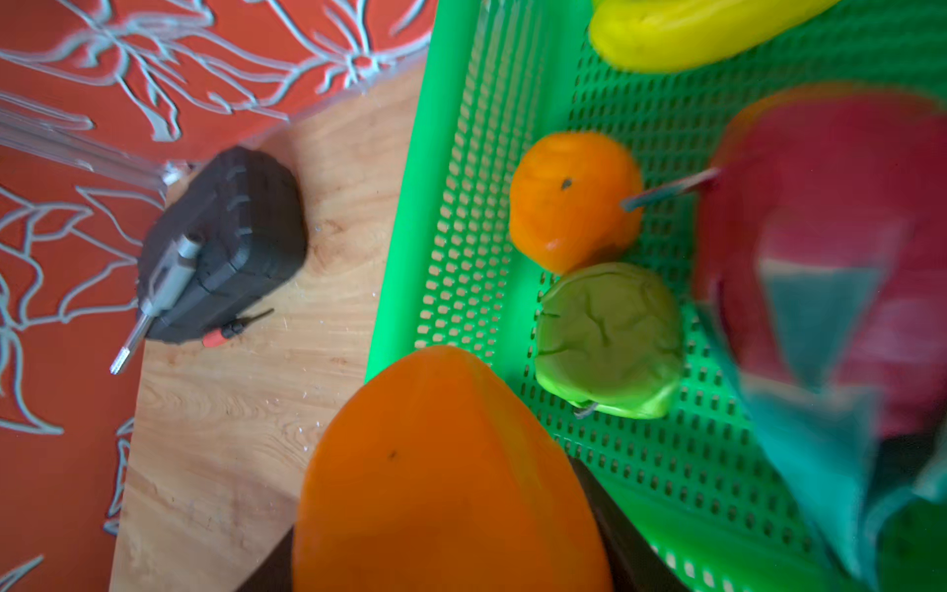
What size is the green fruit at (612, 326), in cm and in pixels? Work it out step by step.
Physical size: about 6.2 cm
Edge pixels: (599, 410), (623, 263)
Size in pixels = sqrt((623 - 599)^2 + (410 - 263)^2) = 149 px
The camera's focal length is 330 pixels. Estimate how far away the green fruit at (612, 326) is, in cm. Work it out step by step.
Distance from the camera = focal length * physical size / size in pixels = 330 * 6.2 / 149 = 13.7 cm
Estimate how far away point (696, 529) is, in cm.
16.6
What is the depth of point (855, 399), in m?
0.097
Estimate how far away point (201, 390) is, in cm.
43.7
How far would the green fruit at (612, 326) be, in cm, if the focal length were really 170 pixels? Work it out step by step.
Distance from the camera = focal length * physical size / size in pixels = 170 * 6.2 / 149 = 7.1 cm
